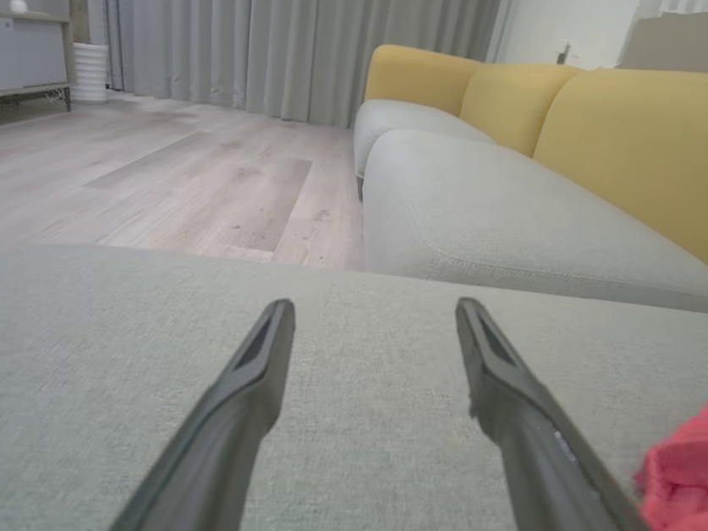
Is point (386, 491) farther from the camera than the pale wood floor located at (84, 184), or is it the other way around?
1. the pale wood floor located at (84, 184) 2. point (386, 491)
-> 1.
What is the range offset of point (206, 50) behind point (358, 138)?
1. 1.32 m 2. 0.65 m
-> 1.
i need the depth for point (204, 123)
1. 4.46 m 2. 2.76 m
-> 2.
